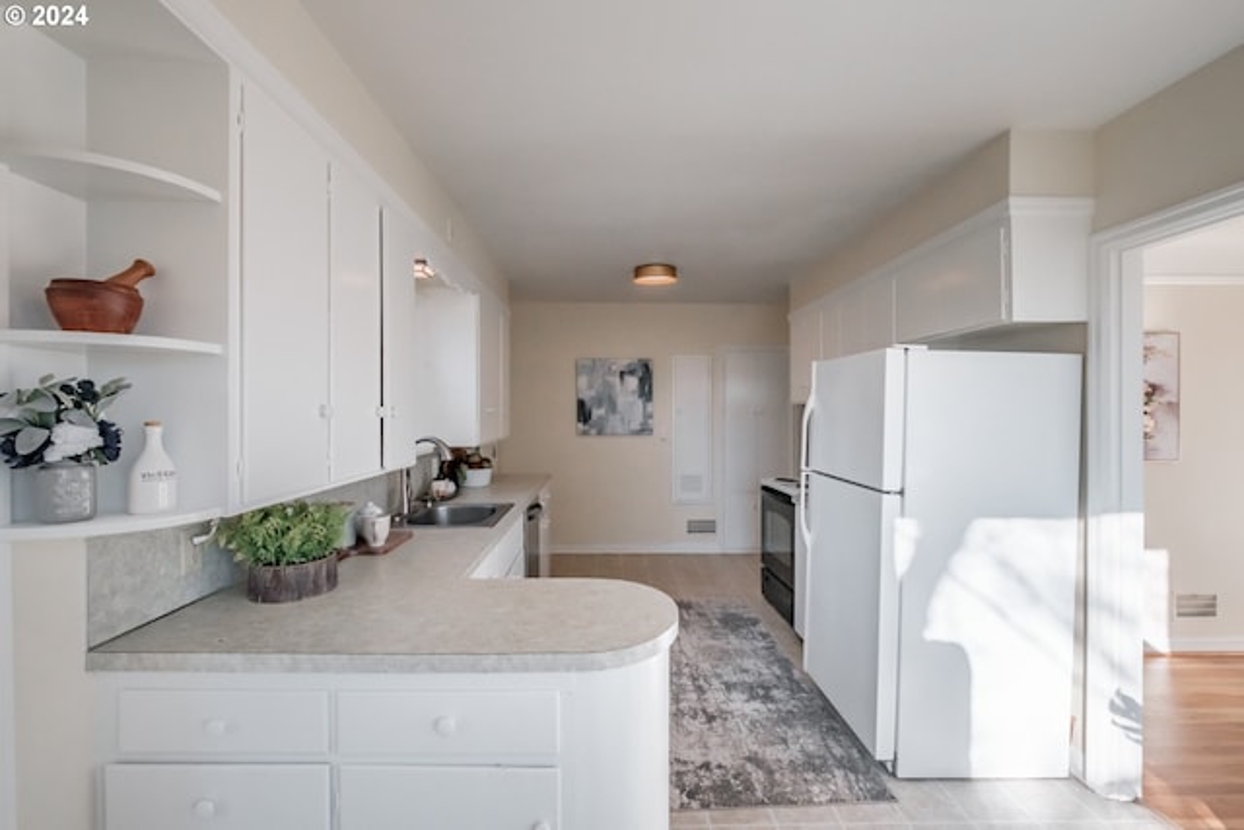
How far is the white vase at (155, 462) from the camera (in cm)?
116.1
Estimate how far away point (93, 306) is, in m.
1.057
